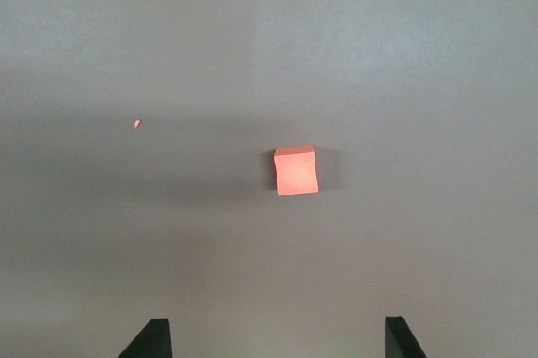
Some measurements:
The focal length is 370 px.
[INFO] the orange block at 294,161 forward offset from the fingertips along the approach axis (cm): 38.2
[INFO] finger alignment to the orange block at 294,161 (cm): 0.3 to the right, 5.9 up
